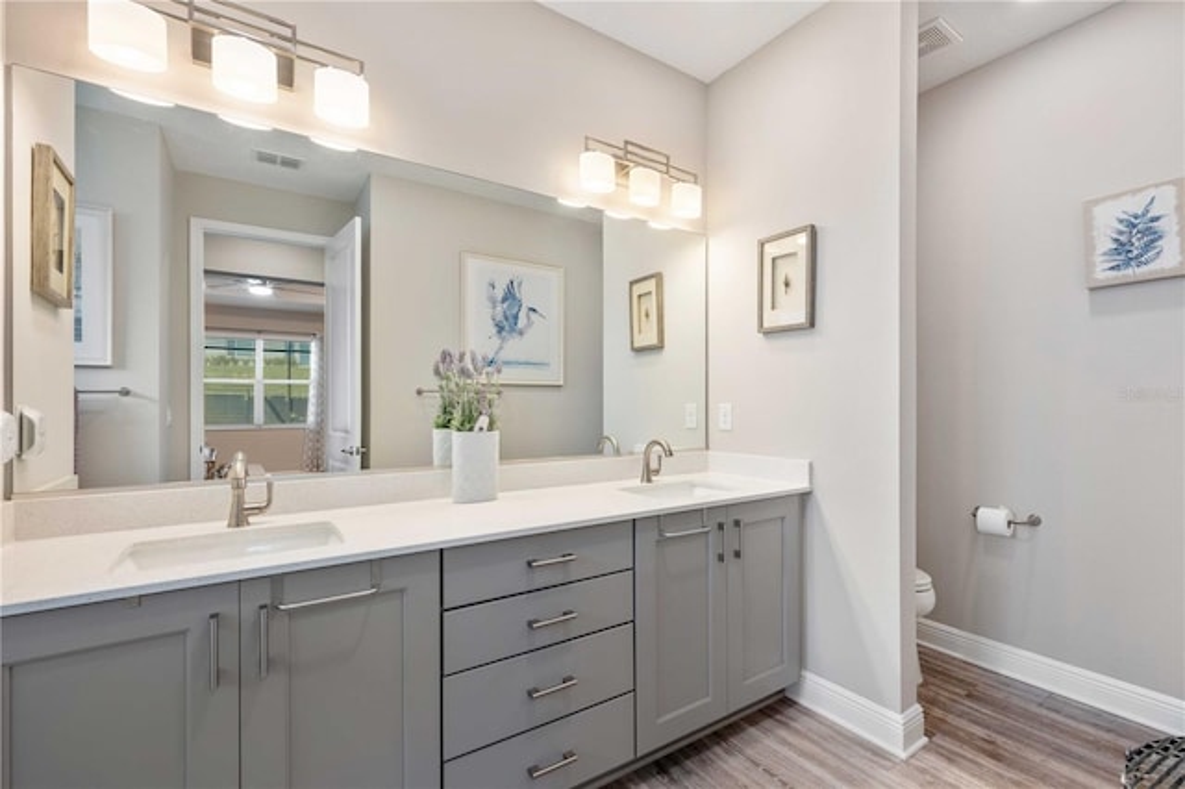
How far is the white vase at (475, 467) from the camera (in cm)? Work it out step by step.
Edges: (475, 430), (475, 503)
Real size ≈ 24.0 cm
Apparent size = 503 - 430 = 73 px
Focal length ≈ 530 px
Depth = focal length · real size / apparent size = 530 · 24.0 / 73 = 174.2 cm
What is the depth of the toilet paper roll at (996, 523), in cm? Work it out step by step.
Edges: (974, 519), (1014, 519)
Real size ≈ 17.3 cm
Apparent size = 1014 - 974 = 40 px
Depth = focal length · real size / apparent size = 530 · 17.3 / 40 = 229.2 cm
